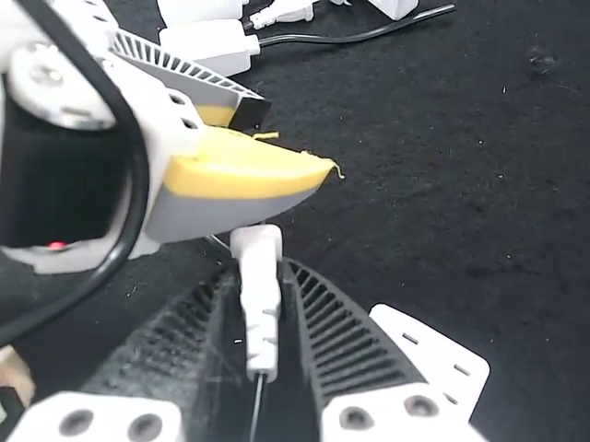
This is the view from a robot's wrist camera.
how far between the surface at (430, 141) and the white two-prong plug at (257, 300)
1) 253mm 2) 157mm 3) 406mm
-> 2
In this picture, how far from the camera is the surface at (205, 215)?
1) 105mm 2) 619mm 3) 190mm 4) 343mm
-> 1
How far from the camera would you say the surface at (464, 290) is?
1) 97mm 2) 771mm 3) 193mm 4) 386mm
-> 3
